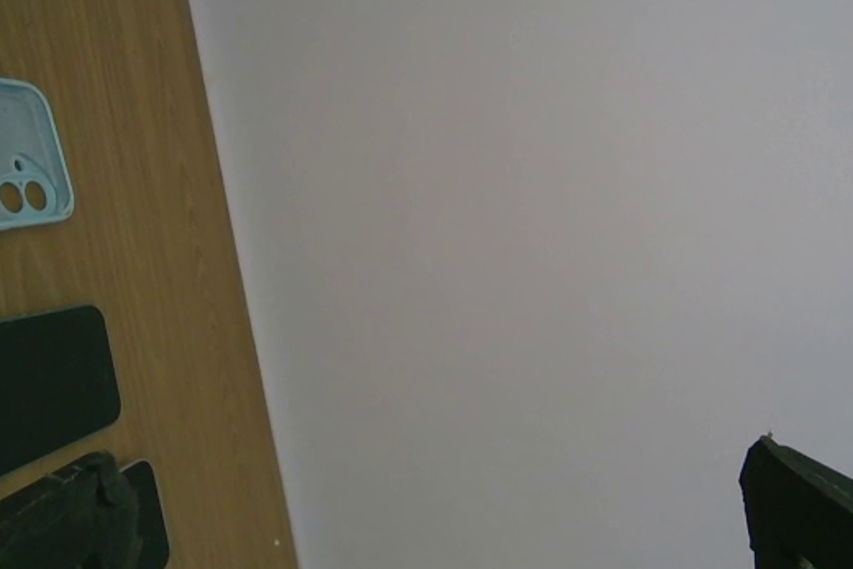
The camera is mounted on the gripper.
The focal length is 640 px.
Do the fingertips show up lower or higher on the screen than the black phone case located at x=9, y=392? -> lower
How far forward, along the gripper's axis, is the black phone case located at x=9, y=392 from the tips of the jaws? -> ~17 centimetres
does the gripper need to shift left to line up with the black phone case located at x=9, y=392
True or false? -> true
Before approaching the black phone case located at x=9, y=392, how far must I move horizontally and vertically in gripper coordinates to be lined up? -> left: 20 centimetres / down: 12 centimetres
